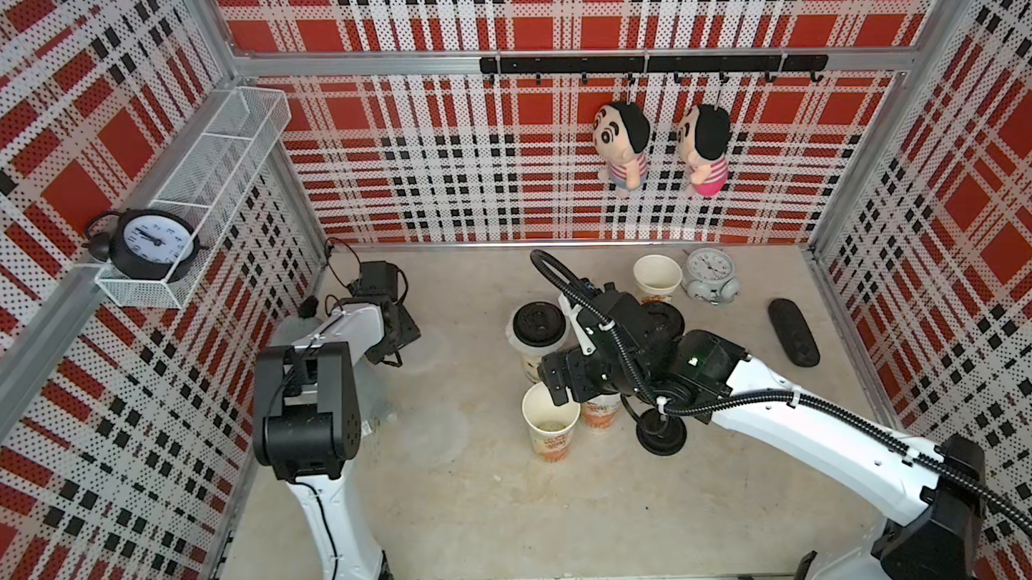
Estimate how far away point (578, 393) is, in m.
0.655
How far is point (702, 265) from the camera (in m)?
1.138
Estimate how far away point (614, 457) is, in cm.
91.5
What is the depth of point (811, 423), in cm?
46.3
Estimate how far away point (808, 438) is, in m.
0.454
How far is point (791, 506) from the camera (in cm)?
85.3
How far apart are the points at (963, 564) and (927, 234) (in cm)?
70.0
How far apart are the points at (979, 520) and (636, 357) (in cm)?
32.8
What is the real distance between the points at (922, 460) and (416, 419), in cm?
77.9
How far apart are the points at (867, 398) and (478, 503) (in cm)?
74.8
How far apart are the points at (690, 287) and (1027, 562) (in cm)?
66.3
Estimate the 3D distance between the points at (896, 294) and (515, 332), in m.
0.744
